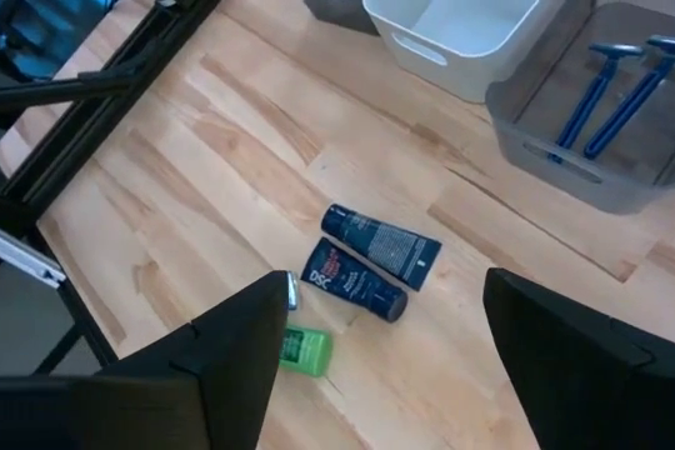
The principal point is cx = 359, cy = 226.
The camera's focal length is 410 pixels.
[request] Give the green bottle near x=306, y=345's location relative to the fingertip point as (x, y, z) in cm; axes follow the camera with x forward, y left, z up.
[reply] (22.8, 5.2, -8.3)
[request] Estimate the offset from the camera to the dark tube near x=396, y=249 in cm, expressed along x forward, y left, z up.
[reply] (35.0, -3.4, -2.2)
